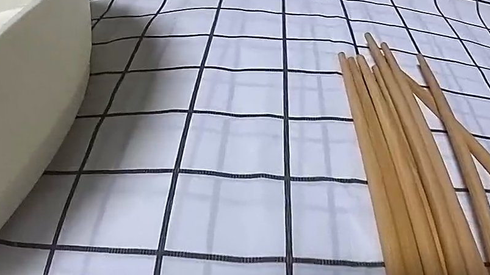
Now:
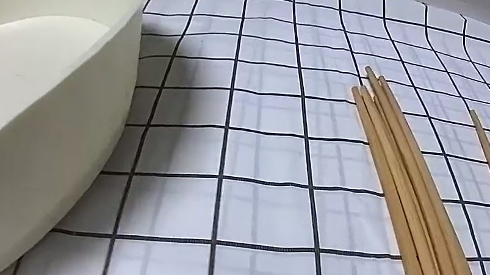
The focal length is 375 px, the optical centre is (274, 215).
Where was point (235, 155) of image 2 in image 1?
[197, 144]
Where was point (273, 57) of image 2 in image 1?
[254, 29]
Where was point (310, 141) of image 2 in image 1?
[290, 121]
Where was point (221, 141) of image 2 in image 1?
[182, 127]
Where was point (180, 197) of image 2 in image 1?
[129, 198]
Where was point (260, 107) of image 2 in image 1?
[233, 85]
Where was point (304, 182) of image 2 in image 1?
[279, 173]
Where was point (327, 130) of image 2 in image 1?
[313, 107]
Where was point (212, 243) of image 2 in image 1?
[158, 254]
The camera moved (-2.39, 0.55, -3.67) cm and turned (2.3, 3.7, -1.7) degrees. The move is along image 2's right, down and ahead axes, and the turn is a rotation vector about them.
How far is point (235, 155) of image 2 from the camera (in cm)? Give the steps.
Match in image 1: (197, 144)
Lens distortion: small
With the camera's turn undone = (197, 144) rotated by (-2.3, -3.7, 1.7) degrees = (174, 156)
Shift in x = 174 − 235 = -61 px
Pixels from centre = 174 − 274 = -100 px
Depth = (focal length × move right − pixels from centre × move ahead) ÷ shift = (375 × (-2.39) − (-100) × (-3.67)) ÷ (-61) = (-896.25 − 367) ÷ (-61) = -1263.25 ÷ (-61) = 20.7 cm
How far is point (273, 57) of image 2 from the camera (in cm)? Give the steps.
Match in image 1: (254, 29)
Lens distortion: too large to triangulate
Estimated depth ≈ 26.9 cm
